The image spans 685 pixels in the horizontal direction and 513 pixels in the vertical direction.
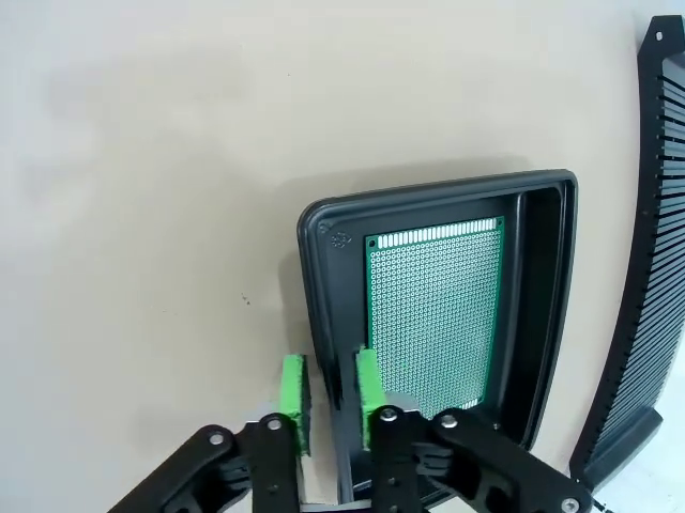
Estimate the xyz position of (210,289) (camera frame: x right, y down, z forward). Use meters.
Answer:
(-0.050, 0.010, 0.142)

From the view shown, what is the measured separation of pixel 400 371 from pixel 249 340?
7.8 cm

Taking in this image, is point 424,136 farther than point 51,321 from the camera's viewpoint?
Yes

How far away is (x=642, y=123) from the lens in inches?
8.76

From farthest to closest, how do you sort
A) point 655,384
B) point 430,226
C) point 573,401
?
point 655,384 → point 573,401 → point 430,226

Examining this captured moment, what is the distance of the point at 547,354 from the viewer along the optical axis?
0.193 metres

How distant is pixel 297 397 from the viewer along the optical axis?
11.9cm

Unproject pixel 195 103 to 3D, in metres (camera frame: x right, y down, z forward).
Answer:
(-0.051, -0.055, 0.121)

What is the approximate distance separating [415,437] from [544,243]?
131 millimetres

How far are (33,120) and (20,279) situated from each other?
59mm

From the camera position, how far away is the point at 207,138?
126mm

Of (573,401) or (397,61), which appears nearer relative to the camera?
(397,61)

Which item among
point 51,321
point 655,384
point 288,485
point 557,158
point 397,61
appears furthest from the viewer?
point 655,384

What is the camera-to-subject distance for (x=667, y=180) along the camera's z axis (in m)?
0.226

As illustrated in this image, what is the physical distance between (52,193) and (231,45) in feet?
0.273

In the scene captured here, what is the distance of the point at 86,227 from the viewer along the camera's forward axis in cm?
11.7

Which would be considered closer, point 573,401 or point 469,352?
point 469,352

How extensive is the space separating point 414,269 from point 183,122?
0.113 m

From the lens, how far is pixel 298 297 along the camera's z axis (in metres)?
0.156

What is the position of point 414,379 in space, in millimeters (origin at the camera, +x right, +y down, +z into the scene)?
(38, 61, 192)

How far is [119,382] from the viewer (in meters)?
0.136

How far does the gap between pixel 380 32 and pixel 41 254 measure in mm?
157

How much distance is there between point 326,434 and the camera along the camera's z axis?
0.182 metres
